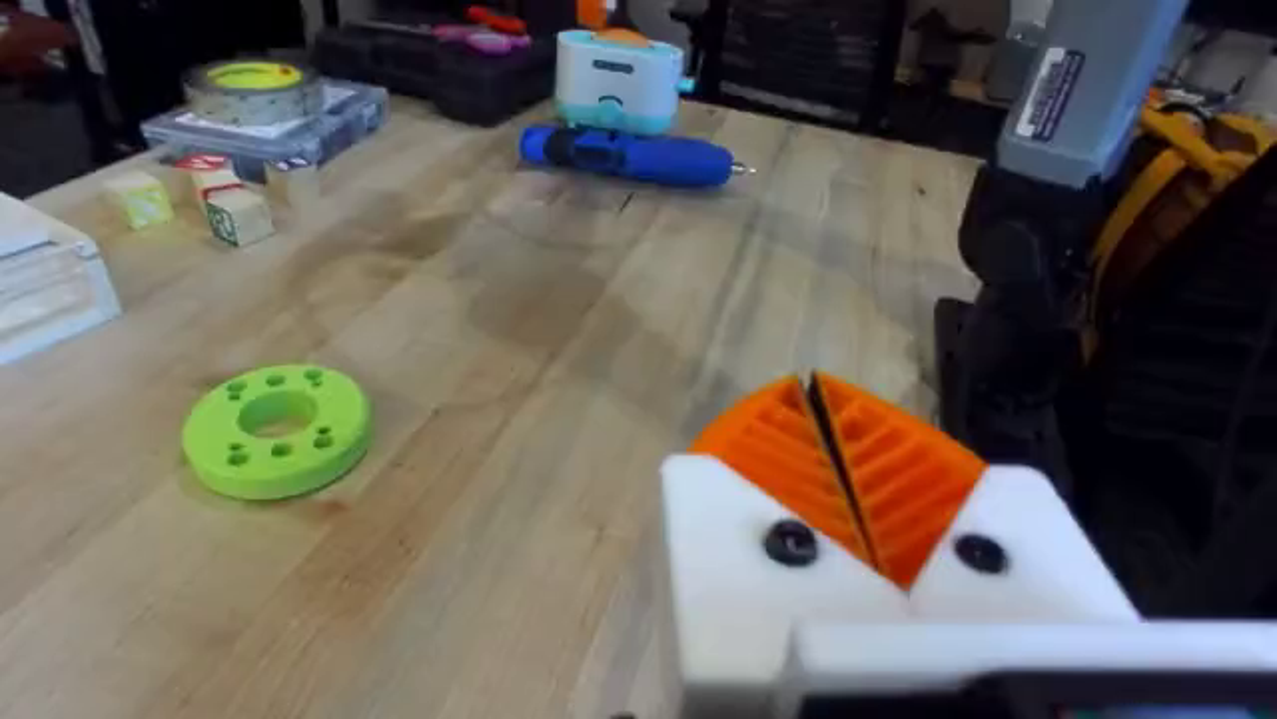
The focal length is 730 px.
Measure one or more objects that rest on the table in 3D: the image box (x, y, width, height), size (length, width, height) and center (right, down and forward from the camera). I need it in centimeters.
1. green plastic ring: [182, 365, 189, 134], [8.5, 8.3, 2.0], [-18.5, 4.0, 37.5] cm

